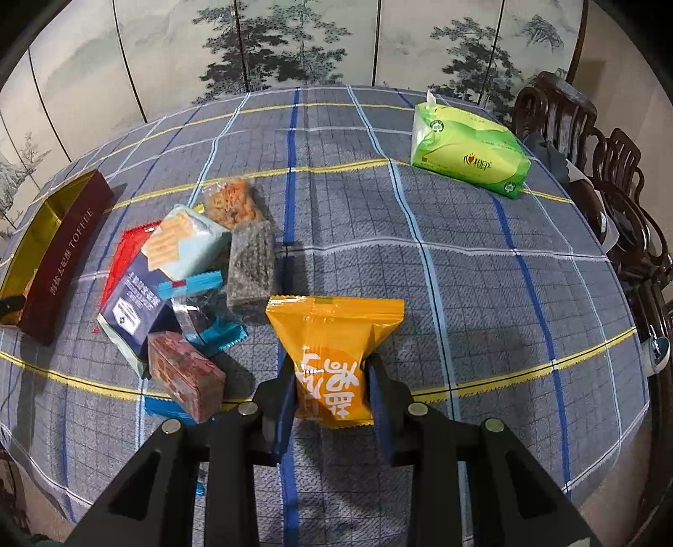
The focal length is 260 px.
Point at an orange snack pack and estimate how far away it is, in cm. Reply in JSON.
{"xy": [328, 335], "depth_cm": 10.5}
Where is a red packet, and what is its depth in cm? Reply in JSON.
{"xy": [190, 377], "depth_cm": 10.9}
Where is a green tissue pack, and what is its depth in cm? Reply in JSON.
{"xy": [454, 143], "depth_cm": 20.9}
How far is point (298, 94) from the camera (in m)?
0.384
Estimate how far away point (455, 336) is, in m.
0.157
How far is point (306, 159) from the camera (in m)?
0.252
